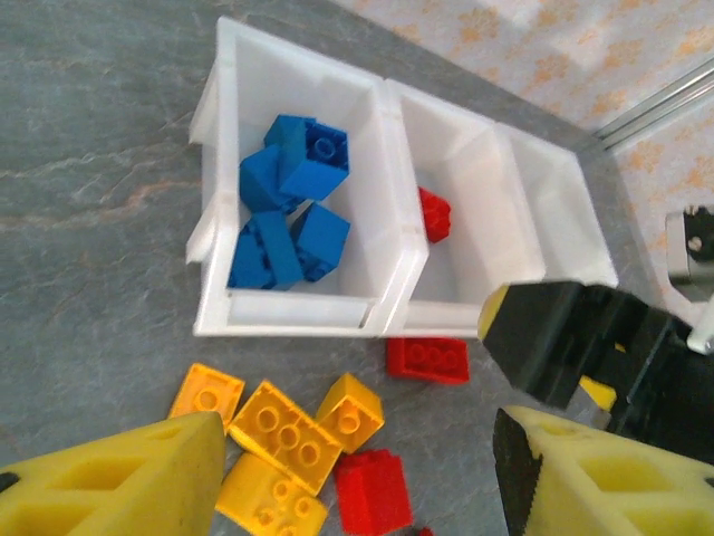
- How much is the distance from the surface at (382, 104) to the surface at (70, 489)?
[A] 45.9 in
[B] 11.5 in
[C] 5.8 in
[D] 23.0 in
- B
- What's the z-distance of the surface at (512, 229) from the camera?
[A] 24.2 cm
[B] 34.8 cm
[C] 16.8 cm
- B
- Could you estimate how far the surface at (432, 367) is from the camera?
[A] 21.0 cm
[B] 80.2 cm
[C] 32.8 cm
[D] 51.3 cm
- C
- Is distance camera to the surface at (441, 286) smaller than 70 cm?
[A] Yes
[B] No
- A
